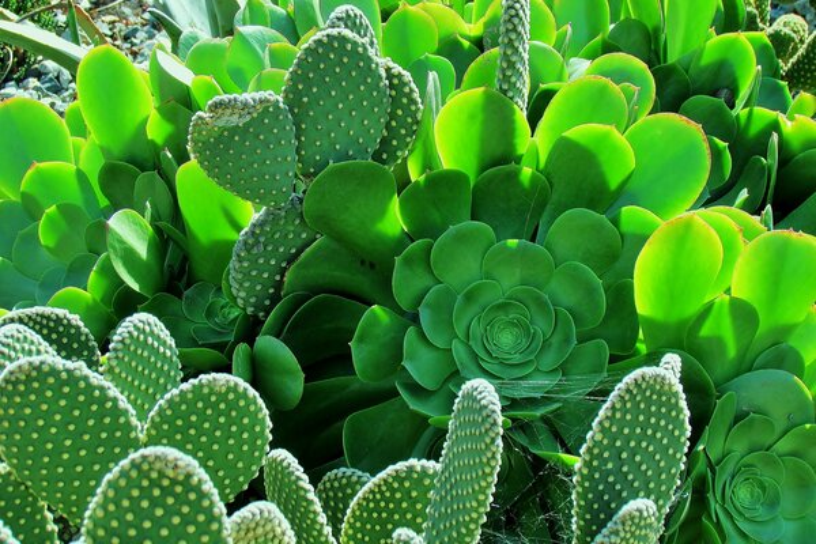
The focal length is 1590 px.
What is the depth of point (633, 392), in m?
0.940
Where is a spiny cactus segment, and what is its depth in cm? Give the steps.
Location: (336, 99)
Edges: (332, 162), (340, 29)
Span in pixels = sqrt((340 - 332)^2 + (162 - 29)^2) = 133 px
Real span ≈ 9.9 cm
Depth = focal length * real span / span in pixels = 1590 * 9.9 / 133 = 118.4 cm
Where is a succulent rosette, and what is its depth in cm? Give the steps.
Location: (494, 320)
Edges: (401, 306), (605, 344)
Span in pixels = sqrt((605 - 401)^2 + (344 - 306)^2) = 208 px
Real span ≈ 15.2 cm
Depth = focal length * real span / span in pixels = 1590 * 15.2 / 208 = 116.2 cm
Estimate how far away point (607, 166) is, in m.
1.190
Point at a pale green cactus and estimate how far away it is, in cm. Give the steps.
Location: (248, 146)
Edges: (212, 99), (287, 200)
Span in pixels = sqrt((287 - 212)^2 + (200 - 99)^2) = 126 px
Real span ≈ 9.1 cm
Depth = focal length * real span / span in pixels = 1590 * 9.1 / 126 = 114.8 cm
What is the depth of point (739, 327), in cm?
113.9
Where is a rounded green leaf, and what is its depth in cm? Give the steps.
Location: (675, 278)
Edges: (652, 348), (695, 216)
Span in pixels = sqrt((695 - 652)^2 + (348 - 216)^2) = 139 px
Real span ≈ 9.8 cm
Depth = focal length * real span / span in pixels = 1590 * 9.8 / 139 = 112.1 cm
